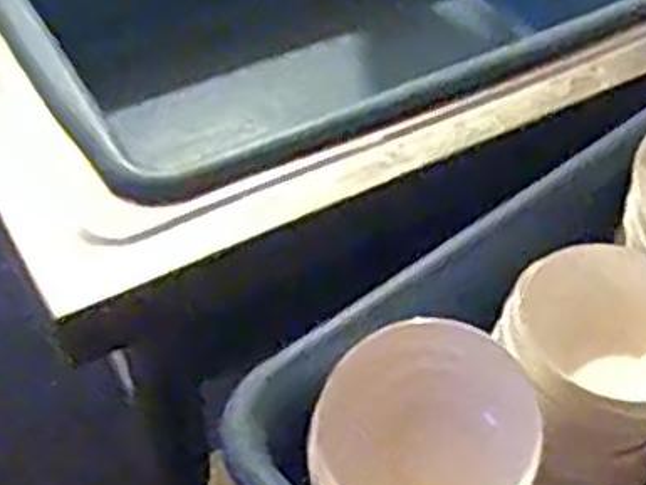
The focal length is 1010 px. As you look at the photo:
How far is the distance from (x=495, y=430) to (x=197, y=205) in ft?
0.871

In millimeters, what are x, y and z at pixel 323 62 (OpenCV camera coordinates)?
(0, -182, 1025)

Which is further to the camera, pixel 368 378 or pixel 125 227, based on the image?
pixel 125 227

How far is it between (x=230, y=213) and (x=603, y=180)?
9.87 inches

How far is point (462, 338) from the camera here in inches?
20.50

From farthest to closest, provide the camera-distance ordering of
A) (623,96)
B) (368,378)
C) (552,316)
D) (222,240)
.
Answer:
1. (623,96)
2. (222,240)
3. (552,316)
4. (368,378)

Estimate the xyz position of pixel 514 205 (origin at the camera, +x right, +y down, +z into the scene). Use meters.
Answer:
(0.124, -0.024, 0.647)

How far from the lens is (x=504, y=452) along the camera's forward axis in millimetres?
508

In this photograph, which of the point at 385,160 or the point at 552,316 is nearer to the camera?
the point at 552,316

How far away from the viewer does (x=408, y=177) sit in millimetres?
701

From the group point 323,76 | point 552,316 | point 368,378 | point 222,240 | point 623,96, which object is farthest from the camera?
point 323,76

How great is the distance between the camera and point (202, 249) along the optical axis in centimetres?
65.6

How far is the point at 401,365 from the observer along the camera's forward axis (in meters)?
0.523

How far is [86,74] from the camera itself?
3.136 ft

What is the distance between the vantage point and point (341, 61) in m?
1.035

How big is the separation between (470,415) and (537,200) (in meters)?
0.192

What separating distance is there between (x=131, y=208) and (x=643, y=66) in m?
0.399

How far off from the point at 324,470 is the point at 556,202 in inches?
9.98

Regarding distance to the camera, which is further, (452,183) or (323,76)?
(323,76)

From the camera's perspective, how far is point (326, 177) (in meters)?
0.683

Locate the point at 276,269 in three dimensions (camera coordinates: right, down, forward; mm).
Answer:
(-32, 18, 699)

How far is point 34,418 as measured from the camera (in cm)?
146.6

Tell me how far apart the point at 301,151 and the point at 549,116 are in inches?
7.35
